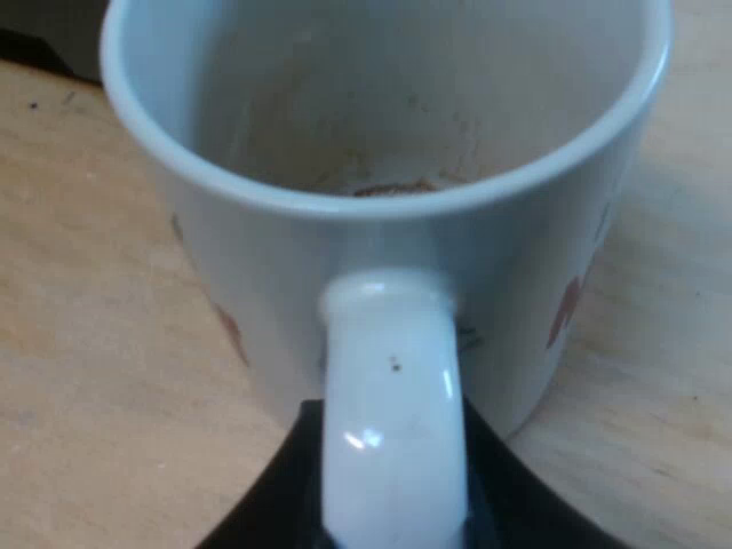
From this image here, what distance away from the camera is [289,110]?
0.156 m

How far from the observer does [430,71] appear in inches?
6.04

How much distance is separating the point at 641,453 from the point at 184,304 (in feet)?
0.397

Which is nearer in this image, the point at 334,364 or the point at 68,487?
the point at 334,364

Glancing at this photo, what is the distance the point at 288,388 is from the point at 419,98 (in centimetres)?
7.2

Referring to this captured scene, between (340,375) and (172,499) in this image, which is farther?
(172,499)

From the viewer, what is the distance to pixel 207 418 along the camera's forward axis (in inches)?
6.76

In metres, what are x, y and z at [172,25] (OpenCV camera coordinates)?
(-0.034, -0.043, 0.116)

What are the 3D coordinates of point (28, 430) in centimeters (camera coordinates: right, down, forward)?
(-8.5, 3.5, 17.2)

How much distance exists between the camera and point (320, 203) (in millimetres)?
86

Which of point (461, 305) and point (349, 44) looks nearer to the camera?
point (461, 305)

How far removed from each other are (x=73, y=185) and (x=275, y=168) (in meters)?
0.087

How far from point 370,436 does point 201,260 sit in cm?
4.6

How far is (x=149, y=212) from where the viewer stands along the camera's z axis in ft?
0.684

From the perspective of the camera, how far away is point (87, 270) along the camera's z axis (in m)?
0.198

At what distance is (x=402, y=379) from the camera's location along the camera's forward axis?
0.085 m

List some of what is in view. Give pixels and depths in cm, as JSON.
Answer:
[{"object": "mug", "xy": [378, 114], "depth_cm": 16.4}]

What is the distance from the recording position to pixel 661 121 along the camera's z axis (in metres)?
0.219
